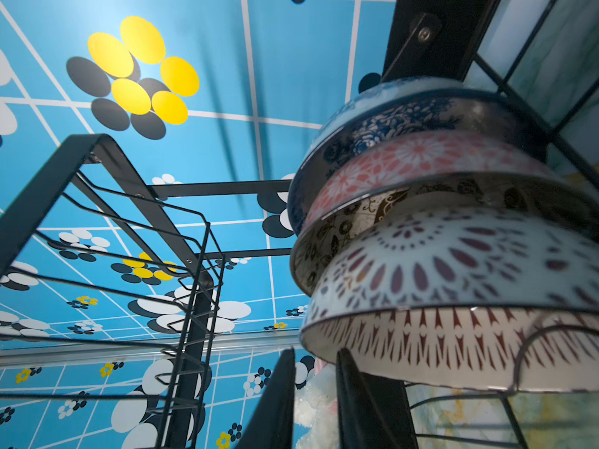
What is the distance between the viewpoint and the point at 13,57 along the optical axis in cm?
22.3

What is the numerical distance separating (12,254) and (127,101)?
0.667ft

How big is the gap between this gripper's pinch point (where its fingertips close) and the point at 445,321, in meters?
0.085

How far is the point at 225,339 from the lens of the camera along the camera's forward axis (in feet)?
2.344

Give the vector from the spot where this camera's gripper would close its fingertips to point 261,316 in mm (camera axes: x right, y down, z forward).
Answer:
(-98, 172, 556)

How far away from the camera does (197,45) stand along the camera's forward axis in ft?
0.714

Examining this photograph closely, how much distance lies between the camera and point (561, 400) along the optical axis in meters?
0.112

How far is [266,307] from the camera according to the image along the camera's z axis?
612 mm

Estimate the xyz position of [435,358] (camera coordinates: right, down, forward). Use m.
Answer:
(0.072, 0.066, 0.132)

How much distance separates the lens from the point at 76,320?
2.024ft

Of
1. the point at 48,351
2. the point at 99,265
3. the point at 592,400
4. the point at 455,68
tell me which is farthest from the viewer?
the point at 48,351

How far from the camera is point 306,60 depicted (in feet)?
0.741

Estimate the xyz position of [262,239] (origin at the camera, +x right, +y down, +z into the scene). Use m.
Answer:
(-0.060, 0.023, 0.424)

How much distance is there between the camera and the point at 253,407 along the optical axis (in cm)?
7.1

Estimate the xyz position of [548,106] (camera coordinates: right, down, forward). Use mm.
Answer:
(101, -45, 98)

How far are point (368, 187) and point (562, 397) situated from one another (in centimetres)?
13.6

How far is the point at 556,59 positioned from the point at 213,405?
0.802 metres

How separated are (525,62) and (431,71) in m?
0.040

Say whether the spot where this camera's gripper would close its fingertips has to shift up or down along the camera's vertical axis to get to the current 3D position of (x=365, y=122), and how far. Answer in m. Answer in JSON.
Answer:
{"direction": "up", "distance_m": 0.083}

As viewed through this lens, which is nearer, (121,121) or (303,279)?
(303,279)

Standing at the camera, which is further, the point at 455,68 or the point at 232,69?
the point at 232,69

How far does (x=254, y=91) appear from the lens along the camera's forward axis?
0.246 m

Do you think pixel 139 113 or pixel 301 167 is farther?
pixel 139 113

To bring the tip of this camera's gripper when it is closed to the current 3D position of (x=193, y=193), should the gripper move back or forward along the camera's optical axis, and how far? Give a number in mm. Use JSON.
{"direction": "forward", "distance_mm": 97}

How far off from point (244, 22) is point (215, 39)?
29mm

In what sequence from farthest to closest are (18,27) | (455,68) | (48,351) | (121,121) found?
1. (48,351)
2. (121,121)
3. (18,27)
4. (455,68)

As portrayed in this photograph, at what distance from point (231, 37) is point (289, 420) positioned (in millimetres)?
251
